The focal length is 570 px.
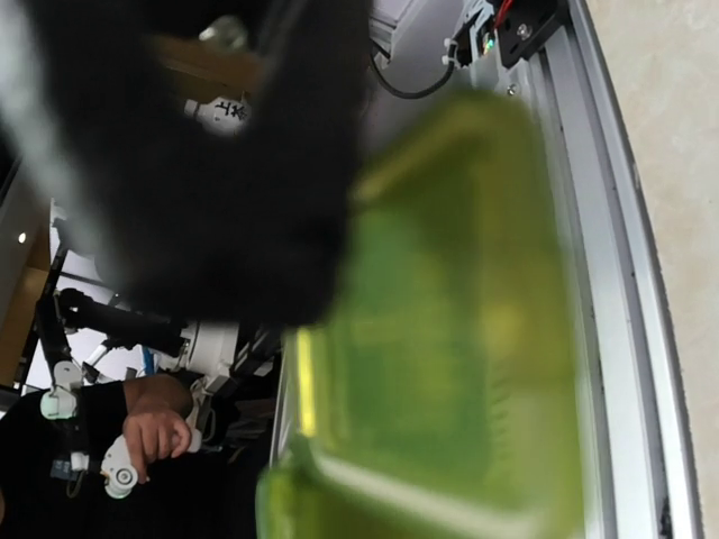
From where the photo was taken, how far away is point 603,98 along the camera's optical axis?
32.1 cm

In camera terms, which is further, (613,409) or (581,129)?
(581,129)

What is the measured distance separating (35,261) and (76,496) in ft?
15.775

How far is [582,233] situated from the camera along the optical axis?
310 millimetres

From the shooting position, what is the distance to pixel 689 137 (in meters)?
0.254

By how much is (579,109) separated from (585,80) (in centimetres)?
2.2

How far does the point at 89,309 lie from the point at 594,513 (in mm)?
937

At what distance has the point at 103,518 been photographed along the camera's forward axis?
2.844 feet

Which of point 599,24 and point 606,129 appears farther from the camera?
point 599,24

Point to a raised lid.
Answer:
(449, 314)

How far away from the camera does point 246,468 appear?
3.204ft

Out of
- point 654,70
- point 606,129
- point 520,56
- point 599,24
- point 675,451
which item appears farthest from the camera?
point 520,56

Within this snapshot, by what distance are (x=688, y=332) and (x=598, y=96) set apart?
0.165m

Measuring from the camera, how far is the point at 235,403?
1055 millimetres

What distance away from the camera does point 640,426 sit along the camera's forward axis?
237mm

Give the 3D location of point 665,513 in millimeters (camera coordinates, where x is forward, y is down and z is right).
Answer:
(212, 102, 131)

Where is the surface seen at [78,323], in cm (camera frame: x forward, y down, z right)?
(96.9, 9.7, -49.6)

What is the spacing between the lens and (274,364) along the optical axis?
0.910m
